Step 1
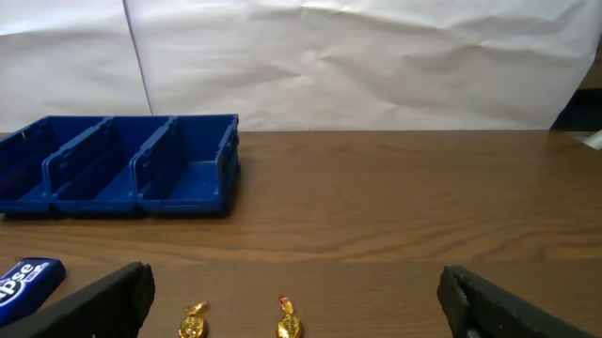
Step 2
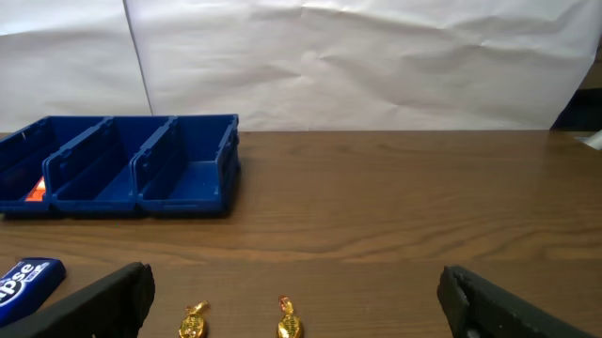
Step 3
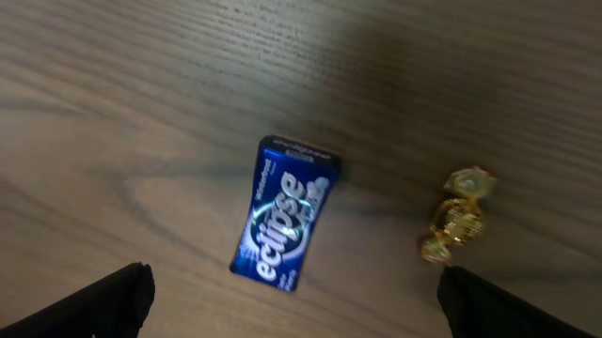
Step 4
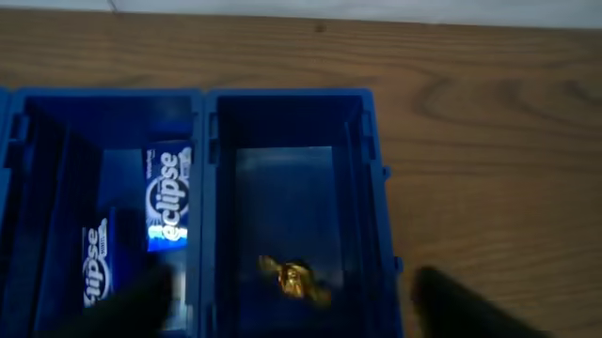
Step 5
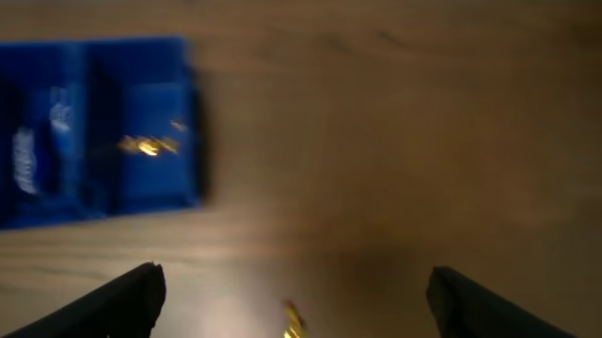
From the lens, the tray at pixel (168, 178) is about 13.4in away.
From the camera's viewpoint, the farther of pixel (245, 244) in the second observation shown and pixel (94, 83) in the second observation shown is pixel (94, 83) in the second observation shown.
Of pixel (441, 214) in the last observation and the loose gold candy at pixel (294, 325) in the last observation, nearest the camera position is the loose gold candy at pixel (294, 325) in the last observation.
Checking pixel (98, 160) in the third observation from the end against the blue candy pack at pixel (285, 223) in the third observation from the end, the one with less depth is the blue candy pack at pixel (285, 223) in the third observation from the end.
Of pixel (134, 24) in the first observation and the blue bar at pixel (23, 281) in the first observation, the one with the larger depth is pixel (134, 24) in the first observation.
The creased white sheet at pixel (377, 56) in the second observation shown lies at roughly 21.4in from the camera.
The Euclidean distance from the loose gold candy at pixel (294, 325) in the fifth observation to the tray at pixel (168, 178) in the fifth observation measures 8.2in.
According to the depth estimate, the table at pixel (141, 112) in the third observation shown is 6.5in from the camera.
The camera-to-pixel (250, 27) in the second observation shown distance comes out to 20.4in.
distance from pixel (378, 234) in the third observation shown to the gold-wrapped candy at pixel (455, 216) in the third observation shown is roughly 1.6in
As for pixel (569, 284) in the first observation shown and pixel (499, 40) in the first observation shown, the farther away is pixel (499, 40) in the first observation shown.
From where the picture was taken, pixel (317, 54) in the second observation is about 21.3in away.
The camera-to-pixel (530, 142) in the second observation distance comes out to 22.4in.
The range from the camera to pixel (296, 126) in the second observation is 24.1in.
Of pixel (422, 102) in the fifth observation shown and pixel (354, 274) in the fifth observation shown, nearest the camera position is pixel (354, 274) in the fifth observation shown.
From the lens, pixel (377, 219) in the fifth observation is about 14.2in away.
